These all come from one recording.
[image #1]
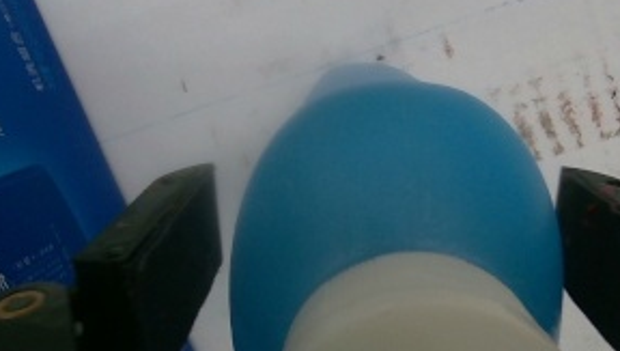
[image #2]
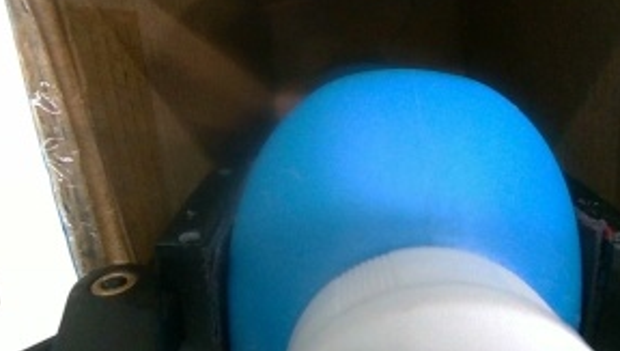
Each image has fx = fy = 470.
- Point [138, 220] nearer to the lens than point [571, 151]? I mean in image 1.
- Yep.
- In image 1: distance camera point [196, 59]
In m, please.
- 0.221 m.
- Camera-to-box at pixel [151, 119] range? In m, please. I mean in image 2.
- 0.094 m.
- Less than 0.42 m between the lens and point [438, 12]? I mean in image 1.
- Yep.
